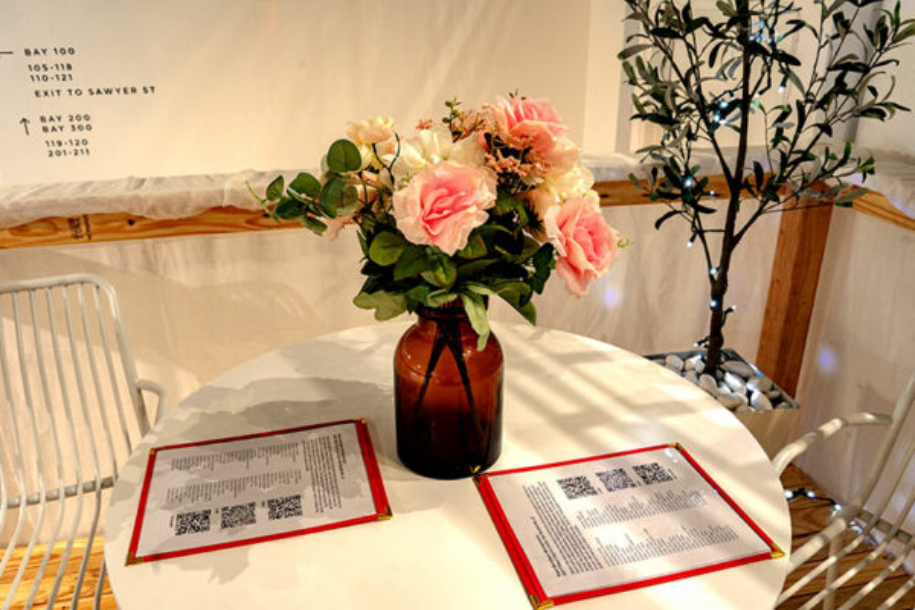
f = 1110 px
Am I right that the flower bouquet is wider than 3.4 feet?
No
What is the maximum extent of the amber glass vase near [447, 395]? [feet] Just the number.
0.7
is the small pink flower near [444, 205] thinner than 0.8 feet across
Yes
